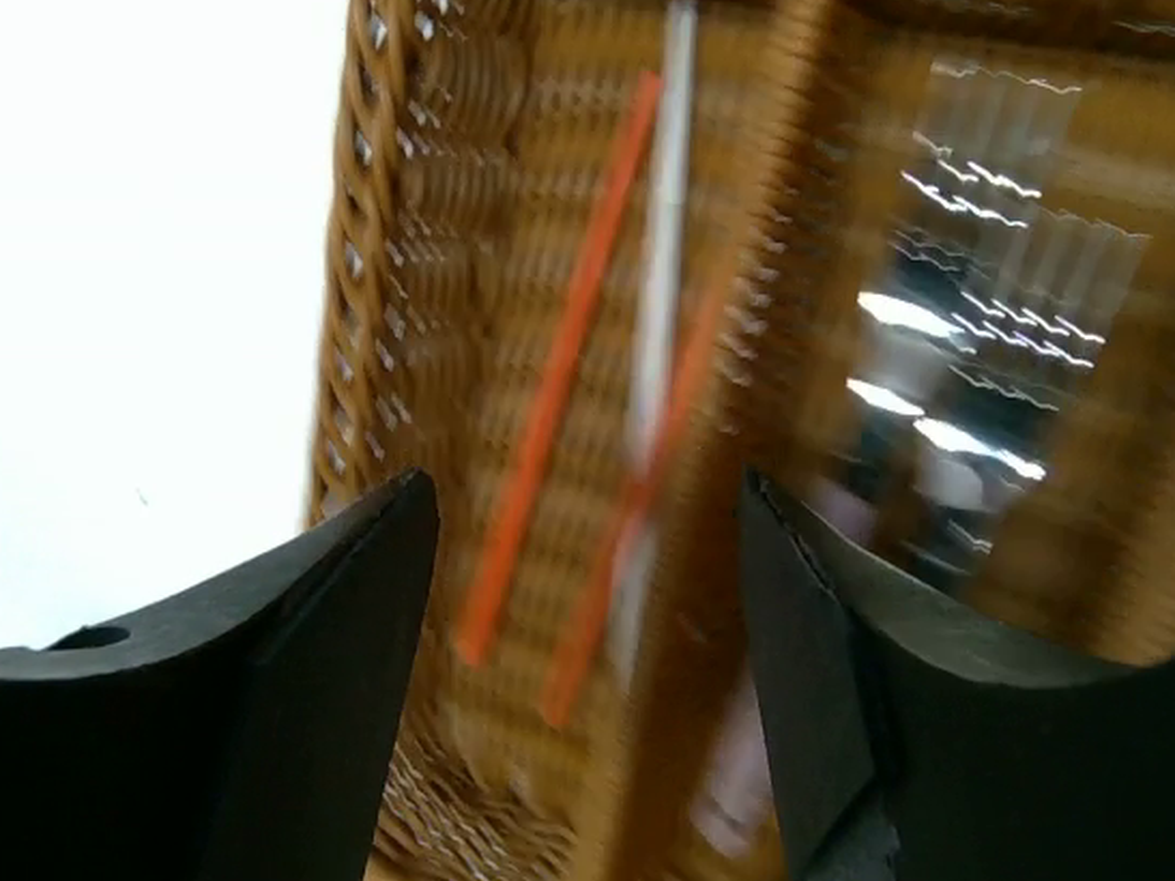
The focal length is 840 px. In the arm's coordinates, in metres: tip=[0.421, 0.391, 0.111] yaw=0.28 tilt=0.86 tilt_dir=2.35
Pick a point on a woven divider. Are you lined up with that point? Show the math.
Woven divider: pixel (776, 166)
Where the gripper would land if it went straight down: (668, 450)
Gap right in the picture ≈ 0.022 m
Gap up in the picture ≈ 0.057 m
Picture right, in the arm's axes = (cos(yaw), sin(yaw)) = (cos(0.28), sin(0.28)) = (0.961, 0.276)
Picture up, in the arm's axes = (-sin(yaw), cos(yaw)) = (-0.276, 0.961)
Move = gap right × picture right + gap up × picture up = 0.022 × (0.961, 0.276) + 0.057 × (-0.276, 0.961) = (0.005, 0.061) m
Goal = tip + move = (0.421, 0.391) + (0.005, 0.061) = (0.426, 0.452) m
Length of the move = √(0.005² + 0.061²) = 0.061 m
Lined up (within 0.02 m)? 0.061 ≥ 0.02, so no
